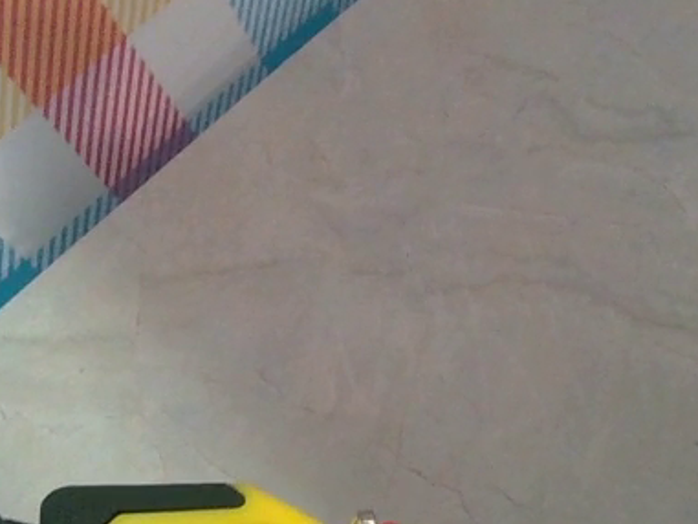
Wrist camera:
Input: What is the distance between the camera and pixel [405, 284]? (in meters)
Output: 0.400
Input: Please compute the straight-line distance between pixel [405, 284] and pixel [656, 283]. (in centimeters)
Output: 13.0
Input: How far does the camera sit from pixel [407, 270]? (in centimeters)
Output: 40.7
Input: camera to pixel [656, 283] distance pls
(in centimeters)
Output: 34.1
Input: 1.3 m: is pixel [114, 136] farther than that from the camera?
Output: No.
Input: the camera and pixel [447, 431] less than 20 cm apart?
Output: No.
